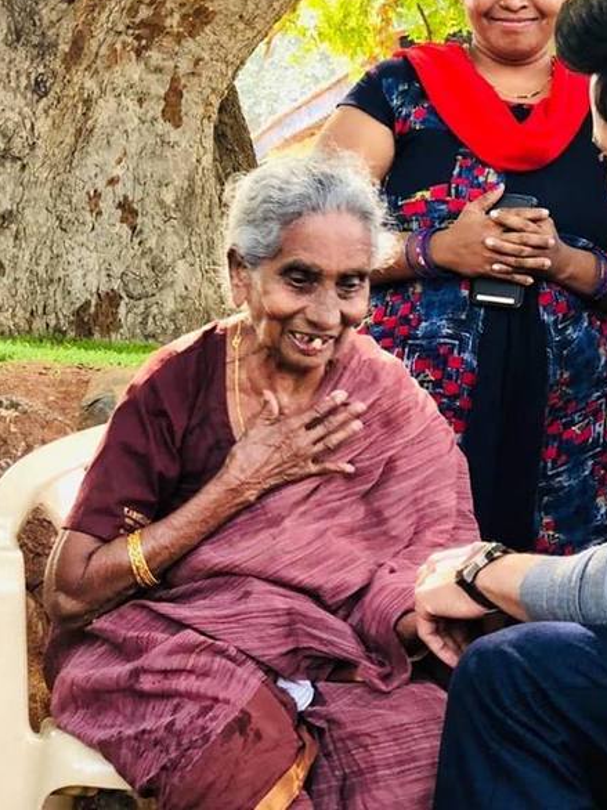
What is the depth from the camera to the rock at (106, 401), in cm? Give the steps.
Opposite edges: (115, 367), (89, 427)
True size across the view ~ 19.1 cm
Size in pixels = sqrt((115 - 89)**2 + (427 - 367)**2) = 65 px
Focal length ~ 1700 px
Distance from the camera = focal length * true size / size in pixels = 1700 * 19.1 / 65 = 499.5 cm
